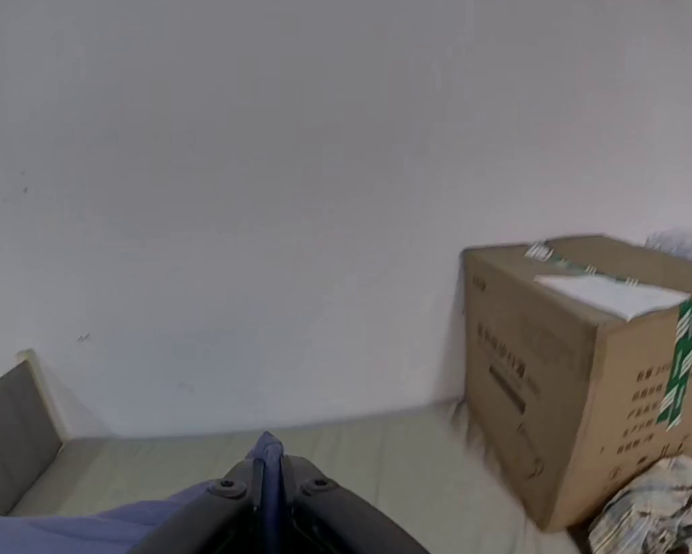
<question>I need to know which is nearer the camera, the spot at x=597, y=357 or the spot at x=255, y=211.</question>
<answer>The spot at x=597, y=357</answer>
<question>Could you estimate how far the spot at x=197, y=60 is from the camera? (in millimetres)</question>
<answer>912 millimetres</answer>
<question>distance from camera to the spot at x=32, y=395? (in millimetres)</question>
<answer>1071 millimetres</answer>
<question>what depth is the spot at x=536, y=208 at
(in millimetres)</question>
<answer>1146 millimetres</answer>
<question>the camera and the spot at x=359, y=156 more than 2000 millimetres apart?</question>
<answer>No</answer>
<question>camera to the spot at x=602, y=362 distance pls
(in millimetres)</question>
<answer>565 millimetres</answer>
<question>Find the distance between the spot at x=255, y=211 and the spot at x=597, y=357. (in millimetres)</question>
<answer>894 millimetres</answer>
